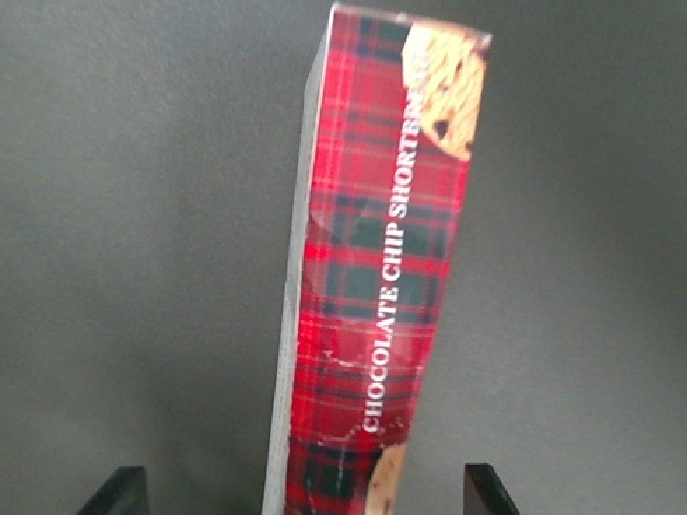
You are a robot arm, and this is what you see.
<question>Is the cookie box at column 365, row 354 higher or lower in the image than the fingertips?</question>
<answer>higher</answer>
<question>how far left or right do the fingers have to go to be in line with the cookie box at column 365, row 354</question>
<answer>right 1.8 centimeters</answer>
